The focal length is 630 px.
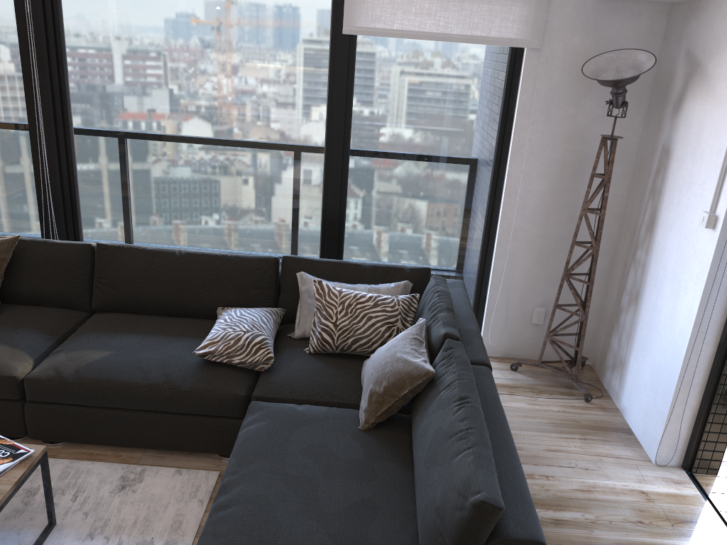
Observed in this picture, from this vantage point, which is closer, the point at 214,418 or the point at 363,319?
the point at 214,418

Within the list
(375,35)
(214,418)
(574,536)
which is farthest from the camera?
(375,35)

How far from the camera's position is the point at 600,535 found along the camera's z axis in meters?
2.50

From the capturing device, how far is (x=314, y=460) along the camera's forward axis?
7.24ft

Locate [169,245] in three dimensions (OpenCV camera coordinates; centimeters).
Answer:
(-117, -22, 380)

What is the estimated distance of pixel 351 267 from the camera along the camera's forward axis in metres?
3.24

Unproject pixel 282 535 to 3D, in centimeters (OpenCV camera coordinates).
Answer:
(-24, 75, 187)

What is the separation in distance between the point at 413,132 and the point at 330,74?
1.81 ft

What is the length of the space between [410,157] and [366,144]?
260 millimetres

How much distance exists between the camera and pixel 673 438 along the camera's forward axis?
292 centimetres

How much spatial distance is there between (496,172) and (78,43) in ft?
7.85

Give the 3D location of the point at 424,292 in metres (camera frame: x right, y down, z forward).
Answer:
(0.30, 0.05, 3.11)

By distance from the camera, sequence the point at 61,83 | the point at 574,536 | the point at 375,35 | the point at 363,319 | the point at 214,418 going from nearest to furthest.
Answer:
the point at 574,536 → the point at 214,418 → the point at 363,319 → the point at 375,35 → the point at 61,83

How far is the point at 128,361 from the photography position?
2769mm

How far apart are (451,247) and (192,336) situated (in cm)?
159

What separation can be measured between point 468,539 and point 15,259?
2.73 meters

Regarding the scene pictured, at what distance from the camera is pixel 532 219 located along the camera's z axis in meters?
3.58

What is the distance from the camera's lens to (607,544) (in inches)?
96.8

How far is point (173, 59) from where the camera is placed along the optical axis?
3.42 meters

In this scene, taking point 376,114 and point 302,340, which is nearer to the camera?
point 302,340

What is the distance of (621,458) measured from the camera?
3001 millimetres

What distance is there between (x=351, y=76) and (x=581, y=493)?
236cm

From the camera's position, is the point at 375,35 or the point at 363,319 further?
the point at 375,35
